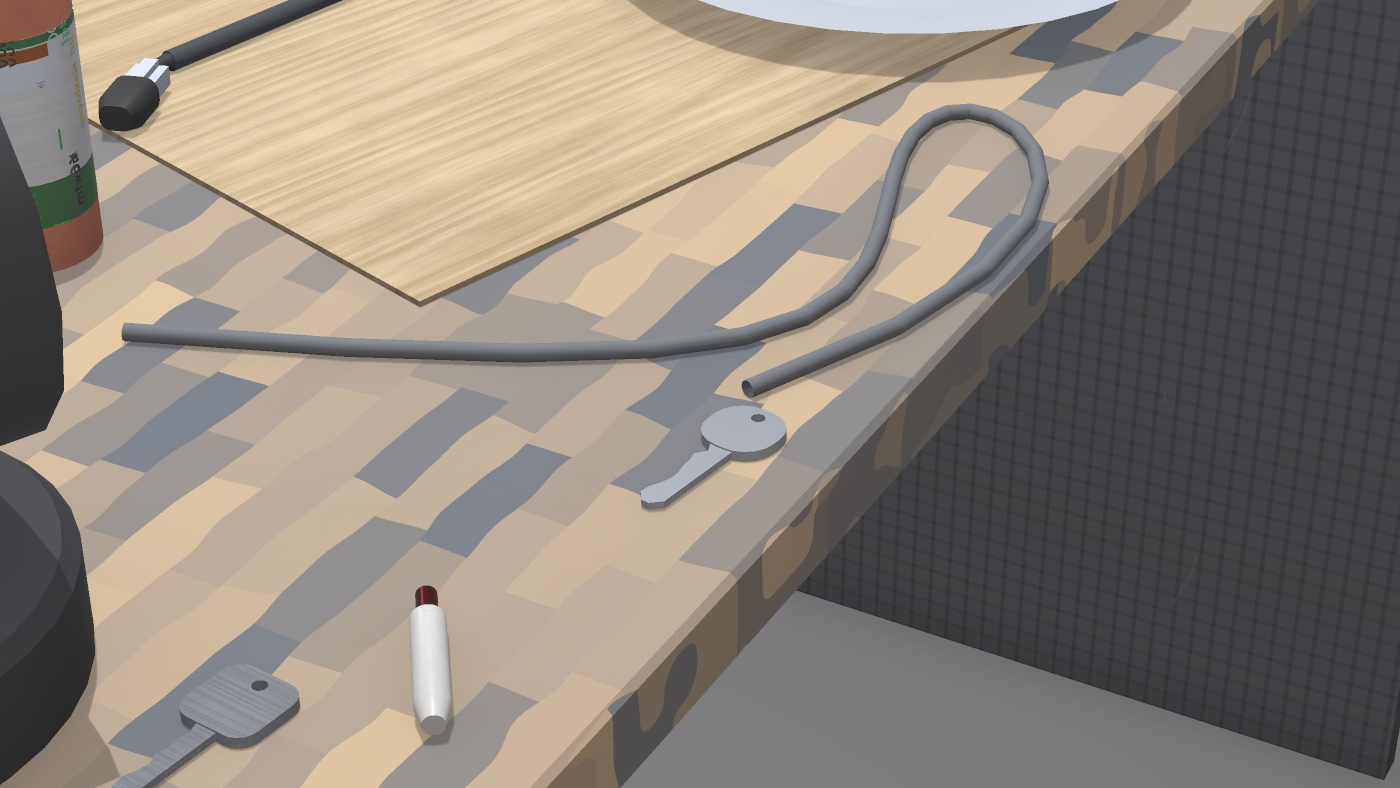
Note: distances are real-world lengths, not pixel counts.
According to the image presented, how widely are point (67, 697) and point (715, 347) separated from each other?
0.225 m

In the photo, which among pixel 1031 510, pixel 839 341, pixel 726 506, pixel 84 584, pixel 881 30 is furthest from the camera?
pixel 1031 510

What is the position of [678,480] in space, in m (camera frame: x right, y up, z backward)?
(-0.006, -0.023, -0.714)

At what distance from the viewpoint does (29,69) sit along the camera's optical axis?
0.779 meters

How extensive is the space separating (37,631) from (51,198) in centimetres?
22.6

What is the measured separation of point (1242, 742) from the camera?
5.365 ft

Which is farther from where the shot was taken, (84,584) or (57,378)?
(84,584)

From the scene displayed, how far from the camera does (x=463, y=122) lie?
89.3cm

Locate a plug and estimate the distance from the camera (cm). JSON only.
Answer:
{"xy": [134, 96], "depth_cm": 88.3}

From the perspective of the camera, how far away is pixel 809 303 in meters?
0.787

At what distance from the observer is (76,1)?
3.203 feet

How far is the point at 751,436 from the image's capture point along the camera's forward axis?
2.397 feet

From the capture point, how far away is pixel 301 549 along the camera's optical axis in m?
0.692

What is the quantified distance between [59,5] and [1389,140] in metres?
0.830

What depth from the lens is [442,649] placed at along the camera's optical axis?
0.644 meters

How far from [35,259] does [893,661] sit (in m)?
1.175

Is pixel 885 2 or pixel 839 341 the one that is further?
pixel 885 2

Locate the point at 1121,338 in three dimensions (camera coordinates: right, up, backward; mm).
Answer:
(240, 32, -1550)
